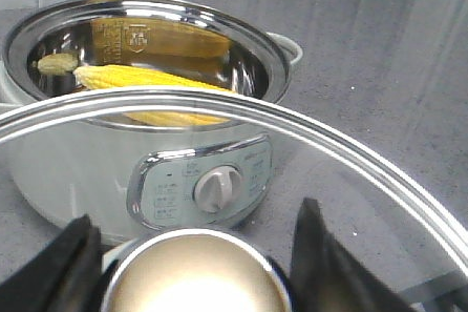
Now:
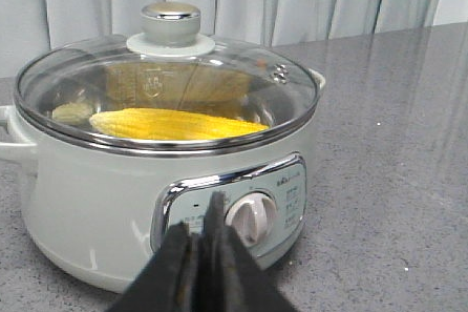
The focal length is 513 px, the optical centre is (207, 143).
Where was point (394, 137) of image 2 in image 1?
[365, 102]
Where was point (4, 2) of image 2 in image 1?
out of view
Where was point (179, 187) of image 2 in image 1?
[156, 158]
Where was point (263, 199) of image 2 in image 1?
[231, 171]
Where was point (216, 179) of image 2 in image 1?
[190, 152]
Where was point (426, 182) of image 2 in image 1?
[387, 150]
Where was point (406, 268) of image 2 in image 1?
[355, 233]
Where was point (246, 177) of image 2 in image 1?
[217, 151]
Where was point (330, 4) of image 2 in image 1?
out of view
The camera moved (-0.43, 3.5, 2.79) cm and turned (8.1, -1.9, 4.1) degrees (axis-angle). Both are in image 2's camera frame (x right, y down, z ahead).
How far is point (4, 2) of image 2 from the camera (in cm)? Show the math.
Same point in image 1: out of view, so can't triangulate
Depth ≈ 73.0 cm
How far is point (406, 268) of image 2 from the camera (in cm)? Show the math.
Same point in image 1: (355, 233)
Lens distortion: small
Without the rotation = (355, 233) rotated by (-8.1, 1.9, -4.1) degrees = (388, 299)
Shift in y = 299 − 268 = 31 px
Pixels from centre = 299 − 143 = 156 px
Depth = (focal length × move down − pixels from centre × move ahead) / shift = (513 × 3.5 − 156 × 2.79) / 31 = (1795.5 − 435.24) / 31 = 1360.26 / 31 = 43.9 cm
